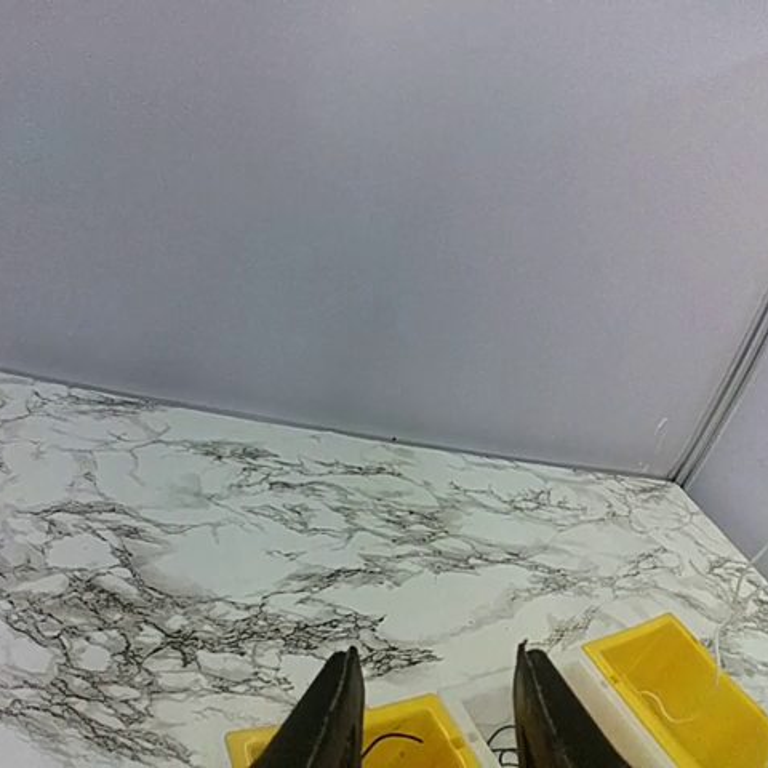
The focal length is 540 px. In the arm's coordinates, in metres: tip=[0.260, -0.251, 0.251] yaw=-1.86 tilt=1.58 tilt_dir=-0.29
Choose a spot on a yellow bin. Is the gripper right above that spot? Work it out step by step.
Yellow bin: pixel (714, 727)
Going straight down, the gripper lands: below the image
Offset right in the image ≈ 0.312 m
Offset up in the image ≈ 0.136 m
Image right, in the arm's axes = (cos(yaw), sin(yaw)) = (cos(-1.86), sin(-1.86)) = (-0.285, -0.958)
Image up, in the arm's axes = (-sin(yaw), cos(yaw)) = (0.958, -0.285)
Move = offset right * image right + offset up * image up = 0.312 * (-0.285, -0.958) + 0.136 * (0.958, -0.285) = (0.041, -0.338) m
Goal = tip + move = (0.260, -0.251) + (0.041, -0.338) = (0.301, -0.589) m
Distance to move = sqrt(0.041^2 + (-0.338)^2) = 0.340 m
Lined up (within 0.02 m)? 0.340 >= 0.02, so no
